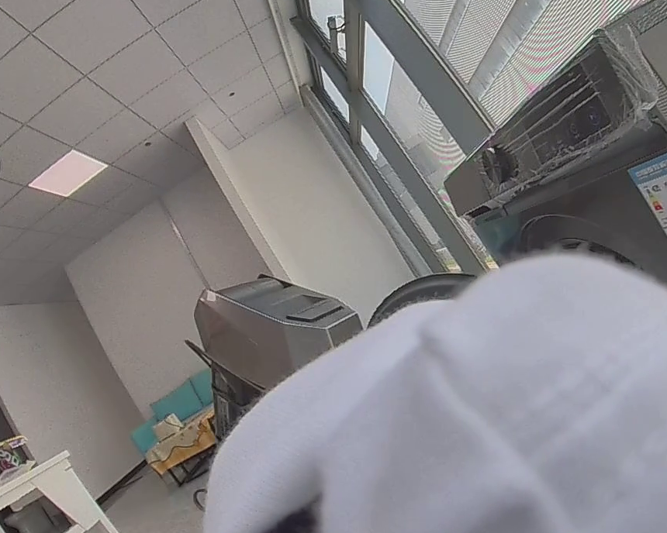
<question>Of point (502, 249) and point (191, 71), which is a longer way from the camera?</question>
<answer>point (191, 71)</answer>
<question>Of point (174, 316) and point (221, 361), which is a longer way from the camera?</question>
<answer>point (174, 316)</answer>
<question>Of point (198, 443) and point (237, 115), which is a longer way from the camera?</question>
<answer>point (237, 115)</answer>
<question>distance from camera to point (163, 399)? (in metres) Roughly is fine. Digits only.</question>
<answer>4.6</answer>
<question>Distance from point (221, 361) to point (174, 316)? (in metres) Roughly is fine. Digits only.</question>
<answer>4.9</answer>
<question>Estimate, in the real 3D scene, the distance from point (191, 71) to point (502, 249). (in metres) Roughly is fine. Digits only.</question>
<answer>3.3</answer>
